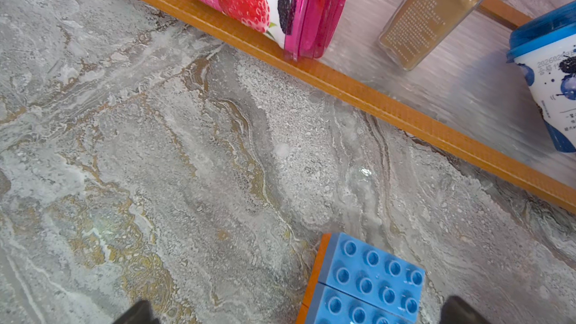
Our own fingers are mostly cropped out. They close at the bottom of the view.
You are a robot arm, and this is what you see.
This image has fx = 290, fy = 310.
Input: Which way is the blue slab seen at (360, 318) from the fingertips, left or right, and how far?
Output: right: 3.7 cm
Input: To have my jaws aim straight at the blue slab seen at (360, 318), which way in my camera view: up or down?
Output: down
Input: Would moving the gripper 3 cm in its pointing direction leave it still before the blue slab seen at (360, 318)?
Output: yes
